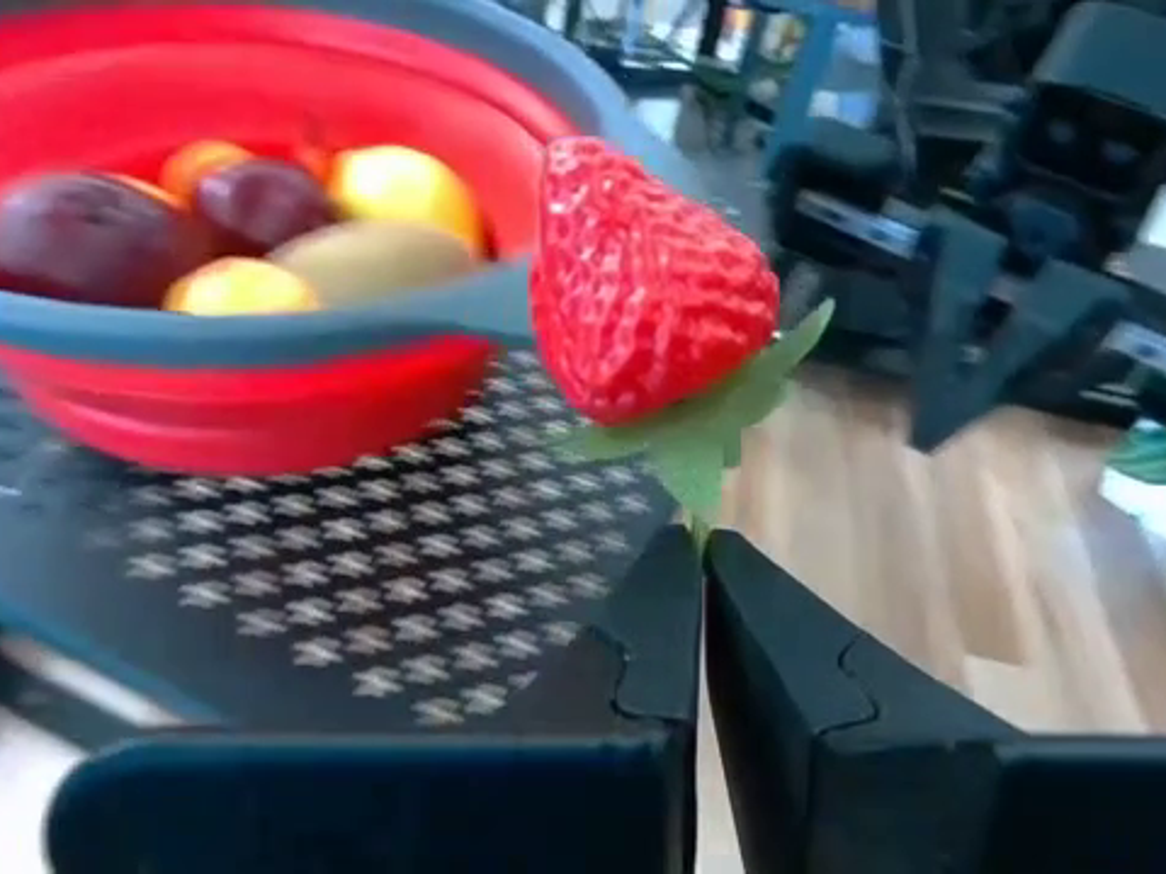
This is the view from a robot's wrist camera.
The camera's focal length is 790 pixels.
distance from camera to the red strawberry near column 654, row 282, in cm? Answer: 9.4 cm
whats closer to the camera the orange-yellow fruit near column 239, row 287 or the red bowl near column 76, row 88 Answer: The orange-yellow fruit
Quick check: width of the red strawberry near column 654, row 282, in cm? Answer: 3.2 cm
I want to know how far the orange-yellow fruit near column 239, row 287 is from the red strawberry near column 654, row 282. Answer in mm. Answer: 108 mm
